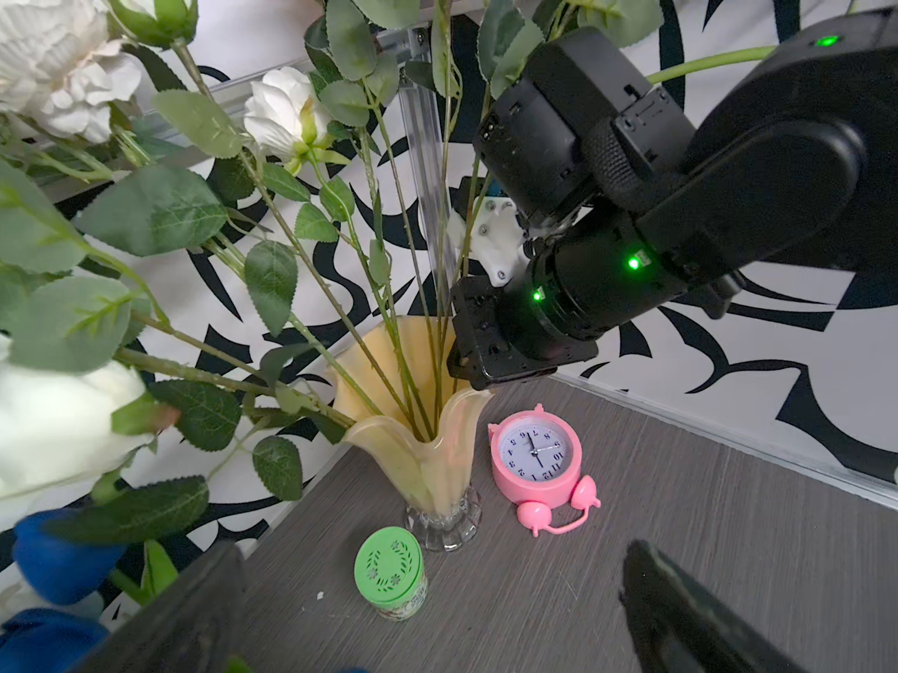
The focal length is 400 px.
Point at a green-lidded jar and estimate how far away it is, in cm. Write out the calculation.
Location: (392, 574)
Edges: (355, 580), (424, 568)
Size in pixels = sqrt((424 - 355)**2 + (580 - 568)**2) = 70 px
Actual size ~ 6.7 cm
Depth = focal length * actual size / size in pixels = 400 * 6.7 / 70 = 38.3 cm
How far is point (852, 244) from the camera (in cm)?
11.6
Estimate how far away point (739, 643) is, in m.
0.07
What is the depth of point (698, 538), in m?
0.41
